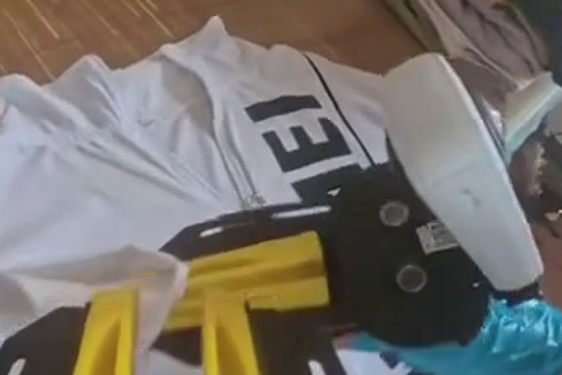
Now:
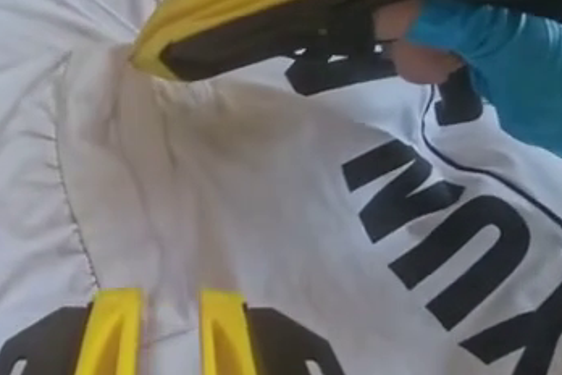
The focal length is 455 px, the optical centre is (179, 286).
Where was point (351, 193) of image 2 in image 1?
hidden
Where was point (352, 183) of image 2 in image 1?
hidden
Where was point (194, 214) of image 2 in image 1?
hidden
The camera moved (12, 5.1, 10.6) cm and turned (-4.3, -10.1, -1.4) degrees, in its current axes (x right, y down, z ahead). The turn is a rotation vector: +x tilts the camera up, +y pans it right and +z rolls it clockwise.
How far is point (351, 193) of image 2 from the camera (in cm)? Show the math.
Match in image 1: hidden, so can't triangulate
Depth: about 22.0 cm
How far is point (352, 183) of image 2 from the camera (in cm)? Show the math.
Match in image 1: hidden, so can't triangulate
Depth: about 22.2 cm
